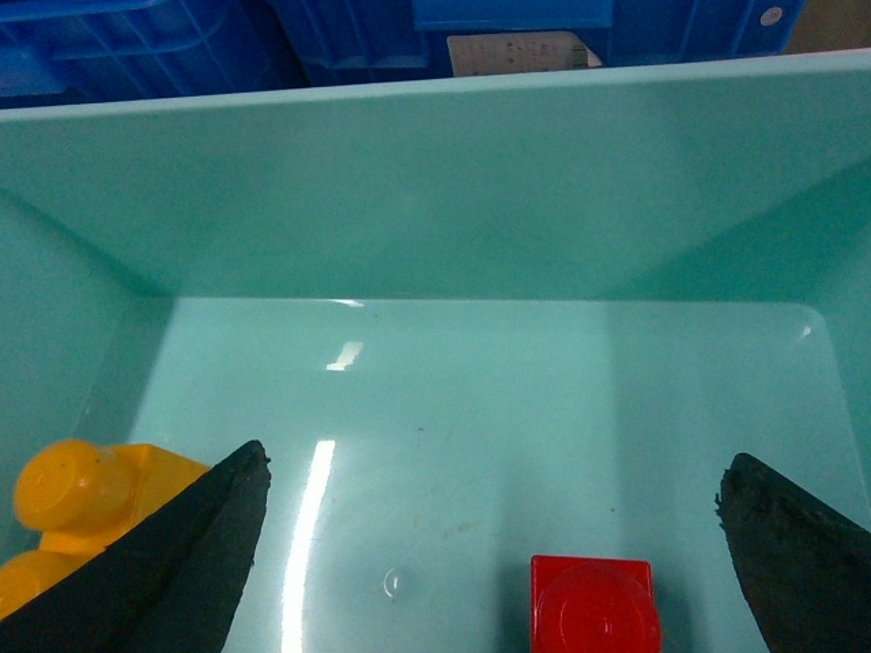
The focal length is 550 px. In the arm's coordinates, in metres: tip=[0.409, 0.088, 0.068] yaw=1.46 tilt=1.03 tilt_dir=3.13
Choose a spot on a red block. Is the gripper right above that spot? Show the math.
Red block: at (595, 601)
Where the gripper would land: (520, 539)
Offset right in the picture: about 0.019 m
Offset up in the picture: about -0.022 m
Picture right, in the arm's axes = (cos(yaw), sin(yaw)) = (cos(1.46), sin(1.46)) = (0.111, 0.994)
Picture up, in the arm's axes = (-sin(yaw), cos(yaw)) = (-0.994, 0.111)
Move = offset right * picture right + offset up * picture up = 0.019 * (0.111, 0.994) + (-0.022) * (-0.994, 0.111) = (0.024, 0.016) m
Target = tip + move = (0.409, 0.088) + (0.024, 0.016) = (0.433, 0.104) m
Distance to move = sqrt(0.024^2 + 0.016^2) = 0.029 m
Lined up (within 0.02 m)? 0.029 >= 0.02, so no
